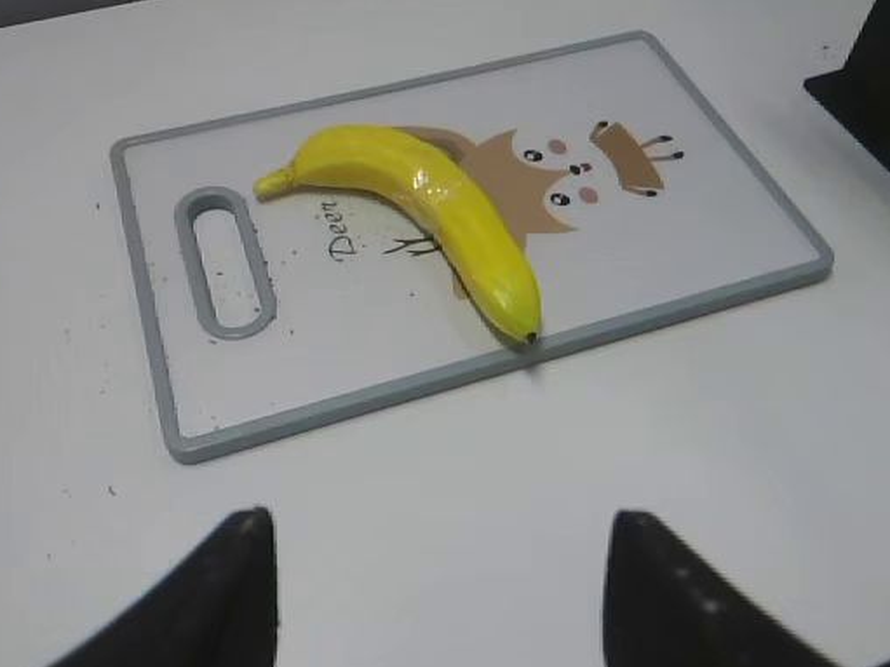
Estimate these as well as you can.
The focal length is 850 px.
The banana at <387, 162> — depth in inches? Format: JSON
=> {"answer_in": 17.9}
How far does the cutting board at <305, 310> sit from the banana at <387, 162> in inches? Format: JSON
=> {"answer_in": 3.6}
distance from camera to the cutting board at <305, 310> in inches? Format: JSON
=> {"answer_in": 17.0}
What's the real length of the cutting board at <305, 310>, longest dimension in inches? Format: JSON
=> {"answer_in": 13.9}
